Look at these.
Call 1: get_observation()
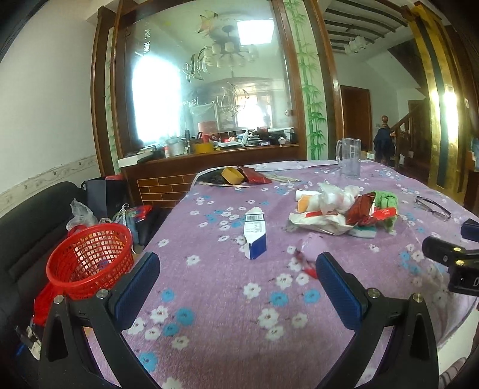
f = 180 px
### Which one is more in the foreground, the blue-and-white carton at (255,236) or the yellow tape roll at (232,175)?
The blue-and-white carton

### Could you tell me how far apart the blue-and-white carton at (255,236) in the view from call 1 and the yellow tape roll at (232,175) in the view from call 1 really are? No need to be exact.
15 inches

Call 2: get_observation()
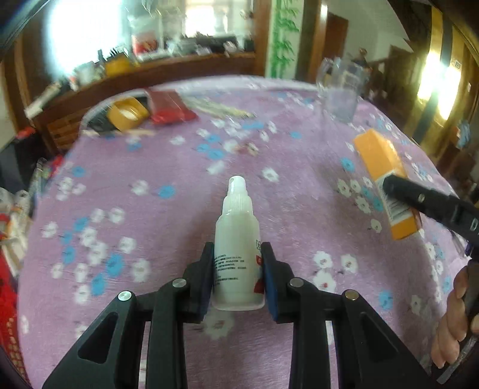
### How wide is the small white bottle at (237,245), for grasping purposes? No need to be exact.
1 inch

